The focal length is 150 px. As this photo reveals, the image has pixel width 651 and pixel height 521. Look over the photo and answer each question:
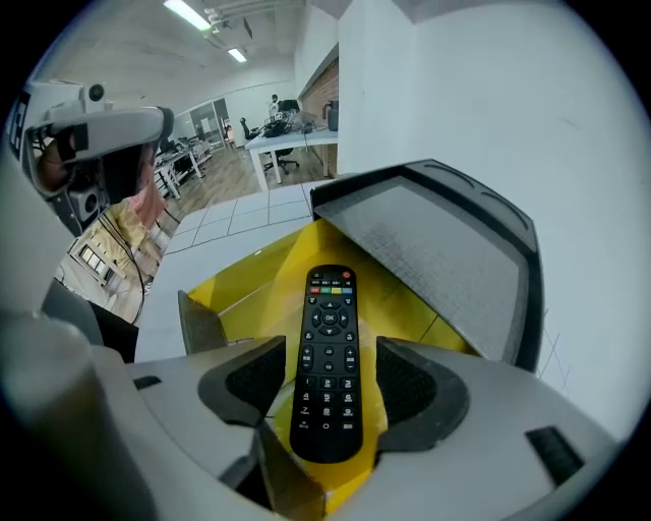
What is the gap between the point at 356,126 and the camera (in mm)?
567

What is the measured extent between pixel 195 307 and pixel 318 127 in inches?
59.17

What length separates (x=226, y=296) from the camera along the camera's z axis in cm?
13.3

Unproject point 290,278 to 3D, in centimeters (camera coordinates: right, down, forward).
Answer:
(-4.0, 1.9, 16.2)

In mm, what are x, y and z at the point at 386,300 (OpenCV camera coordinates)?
(58, 39, 144)

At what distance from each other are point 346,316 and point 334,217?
0.279 feet

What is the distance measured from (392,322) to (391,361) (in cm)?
6.5

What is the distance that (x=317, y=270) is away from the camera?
14.9 cm

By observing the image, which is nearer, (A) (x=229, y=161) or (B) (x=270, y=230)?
(B) (x=270, y=230)

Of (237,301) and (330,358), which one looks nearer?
(330,358)

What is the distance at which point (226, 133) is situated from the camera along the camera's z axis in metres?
4.18

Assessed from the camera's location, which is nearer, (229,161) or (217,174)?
(217,174)

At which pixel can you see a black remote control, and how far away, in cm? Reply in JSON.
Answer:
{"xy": [328, 355], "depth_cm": 9.8}

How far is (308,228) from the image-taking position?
5.87 inches

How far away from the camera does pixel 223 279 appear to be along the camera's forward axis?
12.2 centimetres

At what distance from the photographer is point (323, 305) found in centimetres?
11.8

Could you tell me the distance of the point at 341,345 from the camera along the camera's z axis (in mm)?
101

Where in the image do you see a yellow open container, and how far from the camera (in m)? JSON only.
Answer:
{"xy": [238, 281], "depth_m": 0.134}

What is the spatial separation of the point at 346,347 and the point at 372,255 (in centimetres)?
6.8
